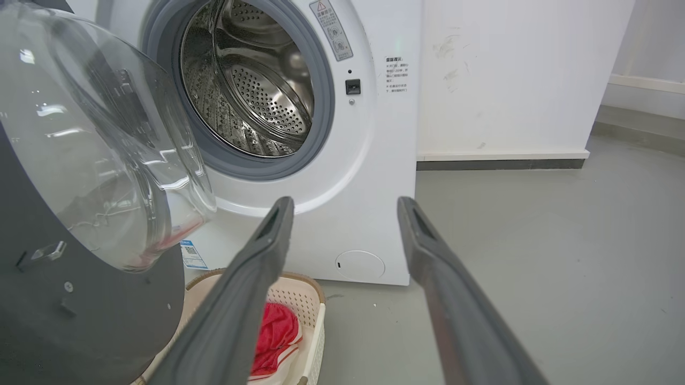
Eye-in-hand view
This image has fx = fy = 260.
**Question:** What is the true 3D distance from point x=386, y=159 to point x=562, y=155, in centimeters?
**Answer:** Approximately 90.8 centimeters.

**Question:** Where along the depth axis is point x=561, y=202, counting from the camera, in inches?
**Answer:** Approximately 33.1 inches.

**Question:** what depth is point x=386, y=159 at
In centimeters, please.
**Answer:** Approximately 44.4 centimeters.

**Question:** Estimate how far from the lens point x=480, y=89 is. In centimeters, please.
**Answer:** Approximately 89.5 centimeters.

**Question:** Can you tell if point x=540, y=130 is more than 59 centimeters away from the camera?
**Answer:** Yes.

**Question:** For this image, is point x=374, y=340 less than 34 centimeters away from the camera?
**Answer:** No.

